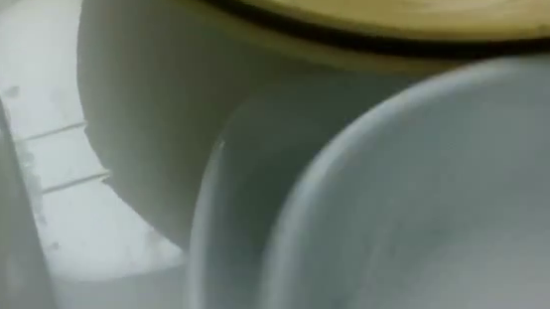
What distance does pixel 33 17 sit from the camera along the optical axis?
0.960ft

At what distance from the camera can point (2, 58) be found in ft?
0.939

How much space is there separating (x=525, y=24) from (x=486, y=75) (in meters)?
0.013

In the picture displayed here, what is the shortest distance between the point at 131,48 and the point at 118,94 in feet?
0.057

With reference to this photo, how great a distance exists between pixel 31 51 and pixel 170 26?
0.046m

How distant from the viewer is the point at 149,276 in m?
0.260

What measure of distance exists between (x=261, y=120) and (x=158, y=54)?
4.6cm

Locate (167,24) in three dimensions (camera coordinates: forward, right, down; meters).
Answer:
(0.294, -0.035, -0.043)

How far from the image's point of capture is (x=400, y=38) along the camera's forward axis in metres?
0.190

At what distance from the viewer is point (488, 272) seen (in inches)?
9.03

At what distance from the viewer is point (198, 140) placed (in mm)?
277

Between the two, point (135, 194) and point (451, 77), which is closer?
point (451, 77)

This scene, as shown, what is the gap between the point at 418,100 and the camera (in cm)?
19.7

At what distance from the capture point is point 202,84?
0.937ft

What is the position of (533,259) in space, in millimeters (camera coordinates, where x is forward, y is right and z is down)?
(229, 62, 26)

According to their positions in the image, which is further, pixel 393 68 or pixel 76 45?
pixel 76 45

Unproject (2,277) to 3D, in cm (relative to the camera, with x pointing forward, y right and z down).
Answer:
(25.2, -7.8, 3.5)

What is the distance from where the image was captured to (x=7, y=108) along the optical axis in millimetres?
279

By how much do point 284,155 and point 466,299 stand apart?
0.065 m

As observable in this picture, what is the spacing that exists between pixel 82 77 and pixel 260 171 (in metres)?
0.070

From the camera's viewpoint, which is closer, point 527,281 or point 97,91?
point 527,281
